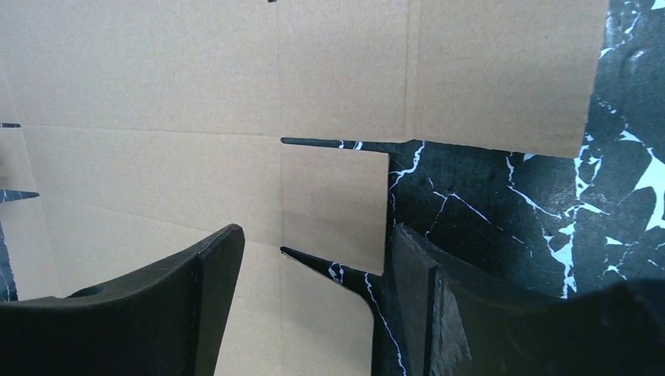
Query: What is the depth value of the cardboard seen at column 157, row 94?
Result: The camera sees the cardboard seen at column 157, row 94 at a depth of 0.197 meters.
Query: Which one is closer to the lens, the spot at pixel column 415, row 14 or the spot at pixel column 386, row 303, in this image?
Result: In the depth comparison of the spot at pixel column 415, row 14 and the spot at pixel column 386, row 303, the closer one is the spot at pixel column 415, row 14.
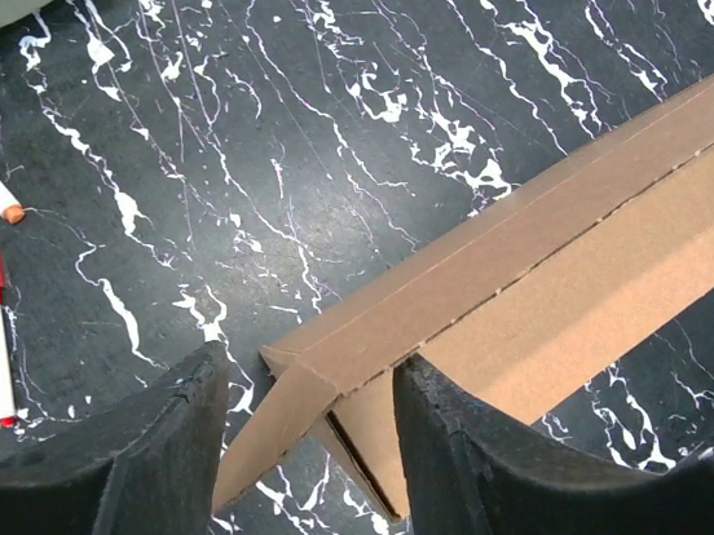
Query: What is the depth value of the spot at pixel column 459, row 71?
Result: The camera sees the spot at pixel column 459, row 71 at a depth of 0.412 meters.
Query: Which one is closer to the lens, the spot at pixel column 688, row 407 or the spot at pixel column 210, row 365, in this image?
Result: In the depth comparison of the spot at pixel column 688, row 407 and the spot at pixel column 210, row 365, the closer one is the spot at pixel column 210, row 365.
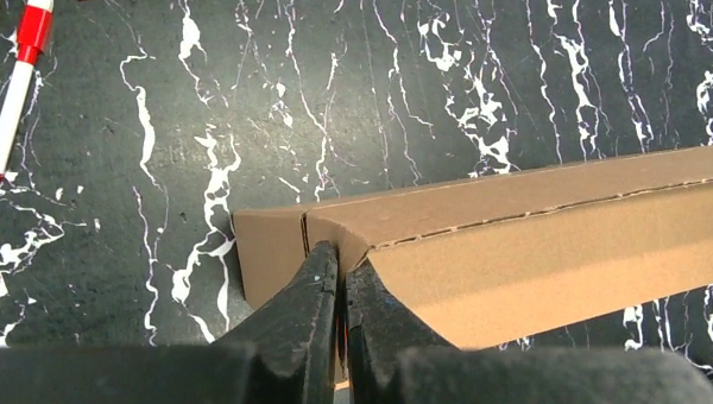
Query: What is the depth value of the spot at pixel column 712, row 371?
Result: The camera sees the spot at pixel column 712, row 371 at a depth of 0.495 meters.
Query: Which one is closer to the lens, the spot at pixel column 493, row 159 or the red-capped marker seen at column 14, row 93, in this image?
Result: In the depth comparison of the spot at pixel column 493, row 159 and the red-capped marker seen at column 14, row 93, the closer one is the red-capped marker seen at column 14, row 93.
